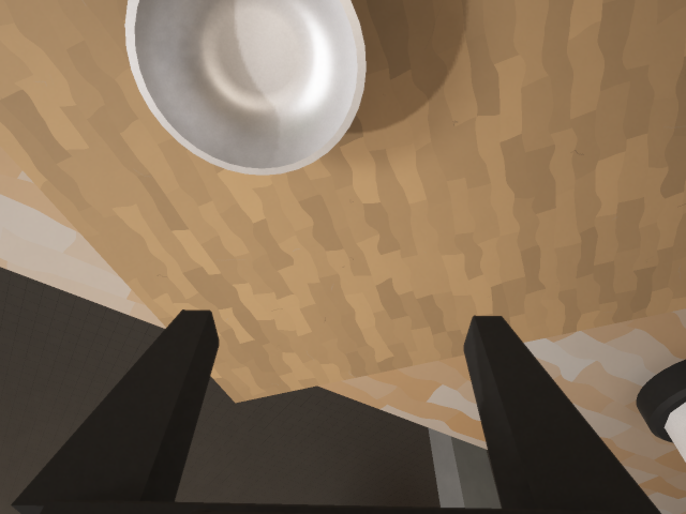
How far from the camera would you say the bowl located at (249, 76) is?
Around 17.0 cm.
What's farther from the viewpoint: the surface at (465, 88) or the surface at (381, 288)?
The surface at (381, 288).
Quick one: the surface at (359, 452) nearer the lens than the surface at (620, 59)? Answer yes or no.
No.
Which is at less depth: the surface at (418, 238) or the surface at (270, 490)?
The surface at (418, 238).
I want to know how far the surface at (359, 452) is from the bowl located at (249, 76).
Around 227.6 cm.
